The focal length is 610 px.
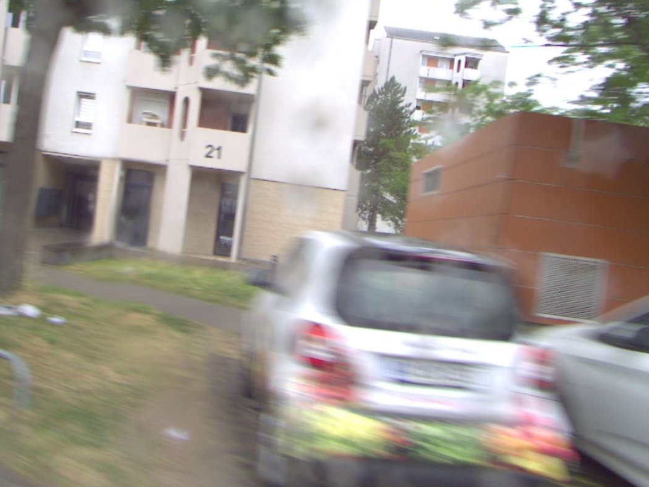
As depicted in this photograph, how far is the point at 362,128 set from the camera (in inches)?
1104

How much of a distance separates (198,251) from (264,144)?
4665 millimetres

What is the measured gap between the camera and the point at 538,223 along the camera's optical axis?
10585 mm

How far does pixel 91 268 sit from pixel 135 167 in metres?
10.7

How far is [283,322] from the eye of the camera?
3.69 meters

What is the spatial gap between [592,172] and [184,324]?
23.6 ft

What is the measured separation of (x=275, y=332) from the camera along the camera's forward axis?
384 cm

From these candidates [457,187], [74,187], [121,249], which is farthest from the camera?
[74,187]

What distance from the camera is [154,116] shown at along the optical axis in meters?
22.2

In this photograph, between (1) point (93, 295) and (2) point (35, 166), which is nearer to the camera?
(2) point (35, 166)

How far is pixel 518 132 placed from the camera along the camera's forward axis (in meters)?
10.6

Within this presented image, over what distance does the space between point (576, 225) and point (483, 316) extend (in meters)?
7.86

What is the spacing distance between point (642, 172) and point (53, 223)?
2150 cm

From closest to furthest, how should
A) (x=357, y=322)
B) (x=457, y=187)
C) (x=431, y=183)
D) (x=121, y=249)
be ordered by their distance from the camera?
(x=357, y=322) → (x=457, y=187) → (x=431, y=183) → (x=121, y=249)

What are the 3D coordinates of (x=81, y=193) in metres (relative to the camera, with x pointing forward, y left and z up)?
(27.95, 11.64, 2.33)

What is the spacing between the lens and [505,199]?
10.6 meters

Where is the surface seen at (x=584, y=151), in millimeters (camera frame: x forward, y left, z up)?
(10646, -4269, 1464)

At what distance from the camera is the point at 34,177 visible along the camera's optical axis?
6700 mm

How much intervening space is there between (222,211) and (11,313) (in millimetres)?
17154

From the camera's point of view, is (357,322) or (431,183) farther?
(431,183)

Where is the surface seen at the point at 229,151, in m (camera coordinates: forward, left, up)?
(21.02, 3.36, 3.10)

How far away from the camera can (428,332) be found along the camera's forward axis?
3.37 m
